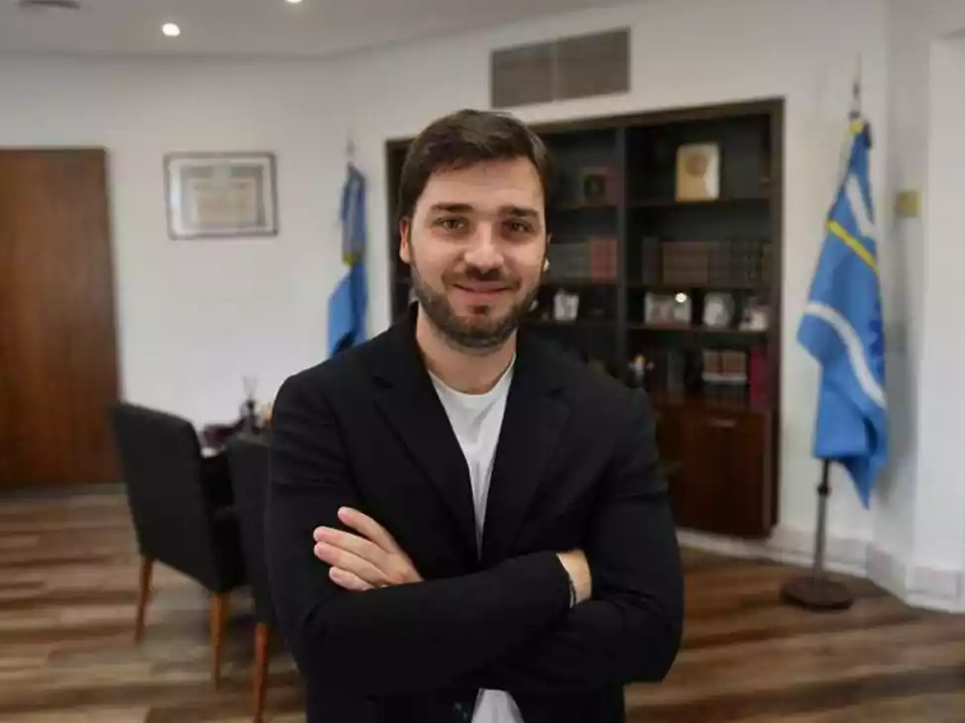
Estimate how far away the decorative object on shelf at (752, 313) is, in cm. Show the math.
Edges: (753, 295), (753, 331)
True size ~ 17.3 cm
Apparent size = 331 - 295 = 36 px
Focal length ~ 920 px
Depth = focal length * true size / apparent size = 920 * 17.3 / 36 = 442.1 cm
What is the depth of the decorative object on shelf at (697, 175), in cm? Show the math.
Edges: (697, 143), (697, 201)
True size ~ 28.9 cm
Apparent size = 201 - 143 = 58 px
Depth = focal length * true size / apparent size = 920 * 28.9 / 58 = 458.4 cm
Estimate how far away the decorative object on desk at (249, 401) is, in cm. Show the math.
Edges: (247, 375), (251, 433)
True size ~ 25.0 cm
Apparent size = sqrt((251 - 247)**2 + (433 - 375)**2) = 58 px
Depth = focal length * true size / apparent size = 920 * 25.0 / 58 = 396.6 cm
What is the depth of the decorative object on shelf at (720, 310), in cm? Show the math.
Edges: (718, 291), (718, 329)
True size ~ 18.6 cm
Apparent size = 329 - 291 = 38 px
Depth = focal length * true size / apparent size = 920 * 18.6 / 38 = 450.3 cm
